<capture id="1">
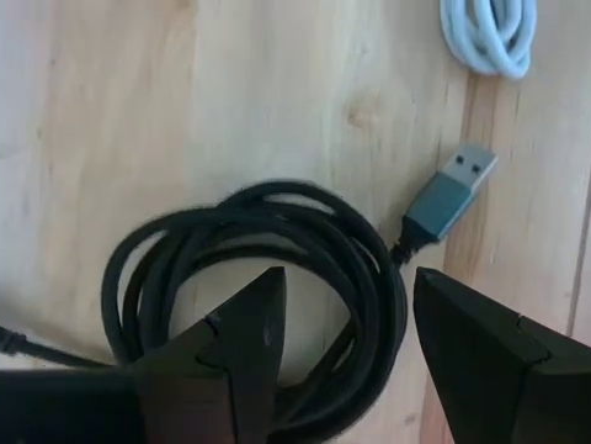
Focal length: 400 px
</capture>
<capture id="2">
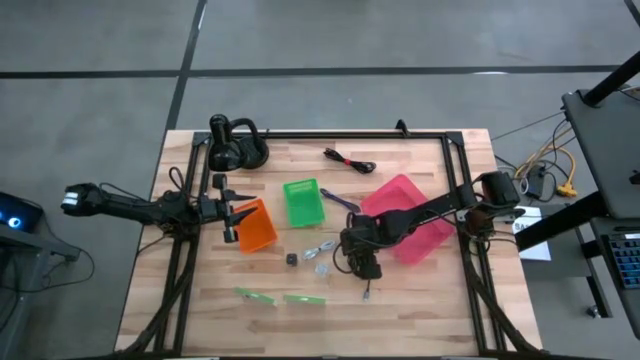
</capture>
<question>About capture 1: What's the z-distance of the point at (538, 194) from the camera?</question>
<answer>12.4 cm</answer>
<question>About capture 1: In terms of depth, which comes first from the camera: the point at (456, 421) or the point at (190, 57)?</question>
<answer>the point at (456, 421)</answer>
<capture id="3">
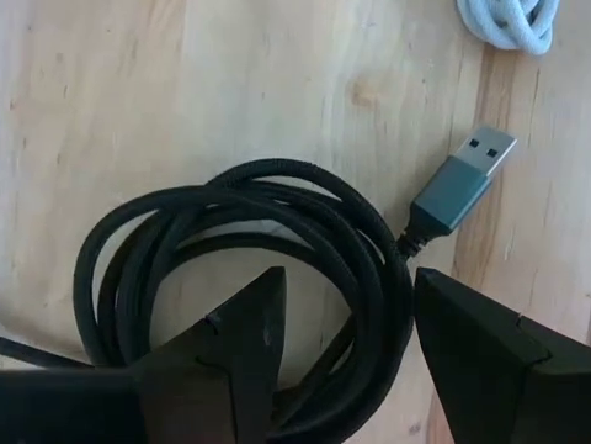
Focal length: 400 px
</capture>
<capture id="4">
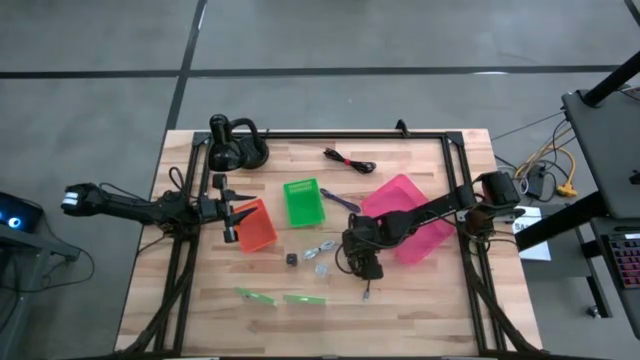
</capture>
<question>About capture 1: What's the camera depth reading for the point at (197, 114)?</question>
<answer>13.2 cm</answer>
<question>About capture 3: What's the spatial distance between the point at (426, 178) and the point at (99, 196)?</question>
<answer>9.9 cm</answer>
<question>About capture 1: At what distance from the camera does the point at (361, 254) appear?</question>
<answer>12.0 cm</answer>
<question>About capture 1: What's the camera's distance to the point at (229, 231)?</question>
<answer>12.4 cm</answer>
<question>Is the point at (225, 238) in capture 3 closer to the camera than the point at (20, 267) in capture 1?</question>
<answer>yes</answer>
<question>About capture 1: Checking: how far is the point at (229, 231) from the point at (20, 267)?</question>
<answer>7.6 cm</answer>
